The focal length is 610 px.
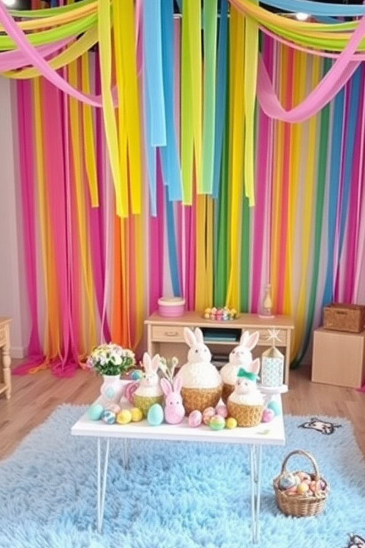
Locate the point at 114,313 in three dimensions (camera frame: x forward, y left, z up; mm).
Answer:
(5332, 590, -343)

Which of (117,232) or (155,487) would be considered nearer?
(155,487)

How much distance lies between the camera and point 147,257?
5.37 m

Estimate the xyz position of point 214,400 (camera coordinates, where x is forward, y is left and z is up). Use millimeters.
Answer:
(2784, -149, -583)

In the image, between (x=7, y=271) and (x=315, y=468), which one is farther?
(x=7, y=271)

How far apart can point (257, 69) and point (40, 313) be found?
3.38 m

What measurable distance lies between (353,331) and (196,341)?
230 cm

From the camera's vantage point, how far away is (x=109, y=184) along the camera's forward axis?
5.21 metres

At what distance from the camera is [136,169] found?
7.55 ft

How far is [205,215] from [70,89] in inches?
92.5

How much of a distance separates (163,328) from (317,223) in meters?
1.55

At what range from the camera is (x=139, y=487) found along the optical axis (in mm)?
3020

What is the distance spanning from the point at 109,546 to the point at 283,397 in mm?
2357

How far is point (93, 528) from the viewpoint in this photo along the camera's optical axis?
266 cm

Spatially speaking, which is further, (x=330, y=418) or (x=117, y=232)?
(x=117, y=232)

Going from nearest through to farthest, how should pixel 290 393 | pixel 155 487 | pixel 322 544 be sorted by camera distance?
pixel 322 544
pixel 155 487
pixel 290 393

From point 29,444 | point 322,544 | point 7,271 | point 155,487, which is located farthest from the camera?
point 7,271

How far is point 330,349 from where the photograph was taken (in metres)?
4.81

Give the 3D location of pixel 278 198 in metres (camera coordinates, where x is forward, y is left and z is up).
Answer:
(5.11, -0.79, 0.62)

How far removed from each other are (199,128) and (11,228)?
3567mm

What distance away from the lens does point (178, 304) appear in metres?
5.07

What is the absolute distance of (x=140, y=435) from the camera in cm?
264

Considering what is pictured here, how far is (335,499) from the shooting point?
2906 mm
